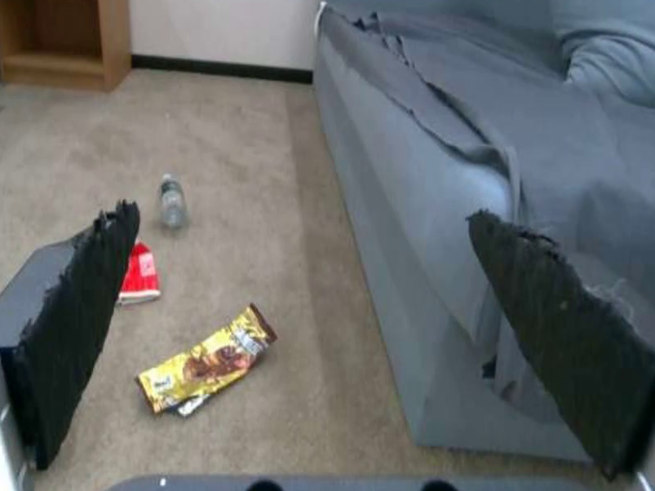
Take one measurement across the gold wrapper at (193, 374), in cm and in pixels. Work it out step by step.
Real size ≈ 19.7 cm
Edge pixels: (149, 403), (270, 327)
Size in pixels = √((270 − 149)² + (403 − 327)²) = 143 px
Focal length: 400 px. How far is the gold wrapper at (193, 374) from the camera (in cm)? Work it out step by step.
Distance = focal length × real size / size in pixels = 400 × 19.7 / 143 = 55.1 cm
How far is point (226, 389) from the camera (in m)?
0.573
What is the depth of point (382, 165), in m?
0.638
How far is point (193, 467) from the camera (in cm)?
48.4
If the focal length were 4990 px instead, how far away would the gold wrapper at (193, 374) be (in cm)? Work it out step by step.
Distance = focal length × real size / size in pixels = 4990 × 19.7 / 143 = 687.4 cm
